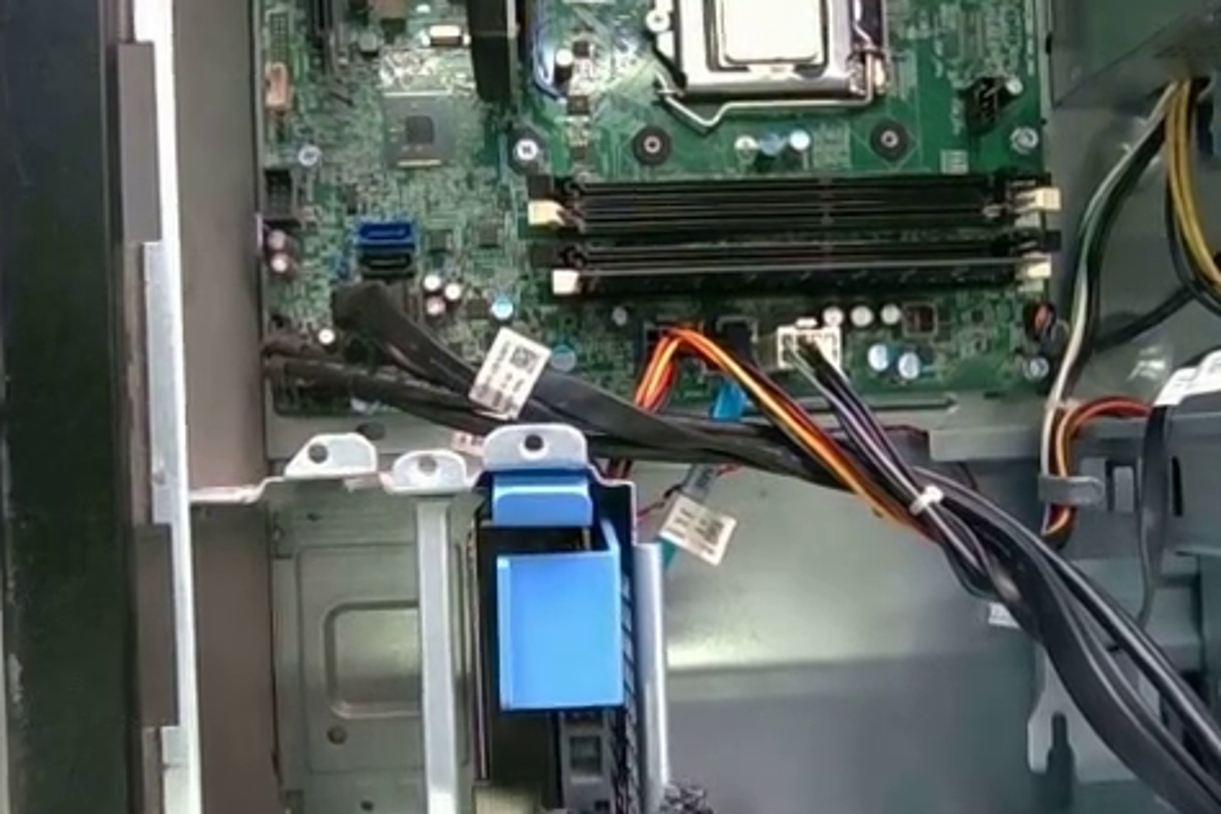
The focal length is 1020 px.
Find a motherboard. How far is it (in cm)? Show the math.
Pixel: (601, 86)
Endpoints: (261, 112), (1041, 112)
Size in the image = 1041 - 261 = 780 px
Physical size ~ 24.4 cm
Distance from the camera = focal length * physical size / size in the image = 1020 * 24.4 / 780 = 31.9 cm
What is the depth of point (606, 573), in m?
0.172
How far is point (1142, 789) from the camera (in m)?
0.289
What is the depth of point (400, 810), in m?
0.320
